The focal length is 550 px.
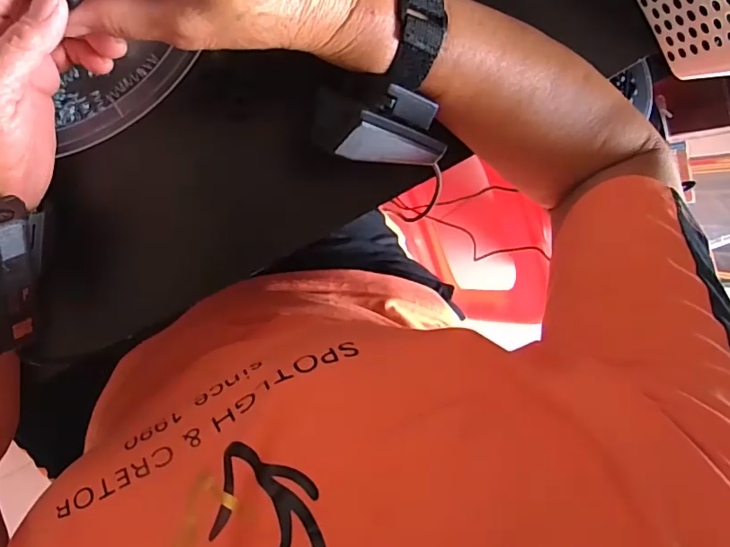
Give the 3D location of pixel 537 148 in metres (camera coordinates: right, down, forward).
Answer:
(0.100, -0.066, 0.291)

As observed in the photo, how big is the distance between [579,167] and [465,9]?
10.7 centimetres

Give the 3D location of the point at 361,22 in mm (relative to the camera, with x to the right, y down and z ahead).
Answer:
(5, -109, 228)

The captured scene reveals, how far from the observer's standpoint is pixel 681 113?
2.265 feet

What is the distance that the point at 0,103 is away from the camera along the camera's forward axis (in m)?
0.173

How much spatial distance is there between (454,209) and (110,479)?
0.847 m

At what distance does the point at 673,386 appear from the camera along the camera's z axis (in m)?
0.183

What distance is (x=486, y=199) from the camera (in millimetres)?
1025

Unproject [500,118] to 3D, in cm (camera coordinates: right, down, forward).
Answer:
(7.5, -7.8, 27.6)

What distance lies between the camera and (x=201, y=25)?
0.647 ft

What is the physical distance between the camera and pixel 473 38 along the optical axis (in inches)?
10.04

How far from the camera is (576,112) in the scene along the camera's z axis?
0.902 ft

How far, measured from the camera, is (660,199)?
260 millimetres

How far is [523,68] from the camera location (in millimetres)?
265
